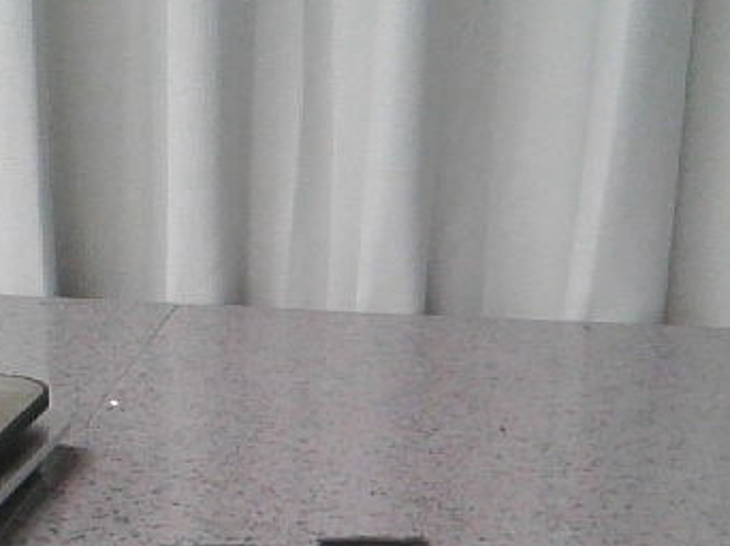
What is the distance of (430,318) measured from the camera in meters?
0.704

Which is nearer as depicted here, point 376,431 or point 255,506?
point 255,506

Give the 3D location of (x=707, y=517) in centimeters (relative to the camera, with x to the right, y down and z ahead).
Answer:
(13.8, 10.0, 43.9)

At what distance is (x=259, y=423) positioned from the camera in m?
0.507

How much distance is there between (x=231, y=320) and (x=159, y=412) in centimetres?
17.2

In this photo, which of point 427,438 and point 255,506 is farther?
point 427,438

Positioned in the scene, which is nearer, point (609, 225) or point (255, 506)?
point (255, 506)

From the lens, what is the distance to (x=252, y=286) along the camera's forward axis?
76.1 centimetres

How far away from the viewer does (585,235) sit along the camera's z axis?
72.7cm

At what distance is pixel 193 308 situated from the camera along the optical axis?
0.707m

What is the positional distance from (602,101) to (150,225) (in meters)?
0.321

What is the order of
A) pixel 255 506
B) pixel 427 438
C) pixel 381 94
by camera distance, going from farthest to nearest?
pixel 381 94 → pixel 427 438 → pixel 255 506

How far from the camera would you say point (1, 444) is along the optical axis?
38.1 centimetres

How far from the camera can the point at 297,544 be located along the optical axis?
393 millimetres

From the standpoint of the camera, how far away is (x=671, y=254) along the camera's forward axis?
743 millimetres

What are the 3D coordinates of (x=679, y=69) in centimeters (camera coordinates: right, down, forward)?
(19.9, -12.9, 70.4)

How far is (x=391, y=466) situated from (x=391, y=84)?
32.0 cm

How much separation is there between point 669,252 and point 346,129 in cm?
23.4

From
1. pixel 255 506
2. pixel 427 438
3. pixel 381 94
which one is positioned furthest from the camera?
pixel 381 94

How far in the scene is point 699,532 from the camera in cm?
42.4

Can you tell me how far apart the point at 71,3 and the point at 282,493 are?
43.7 cm

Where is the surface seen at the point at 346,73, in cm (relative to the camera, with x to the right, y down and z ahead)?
(-1.3, -13.4, 72.2)

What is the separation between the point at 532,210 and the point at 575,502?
326mm
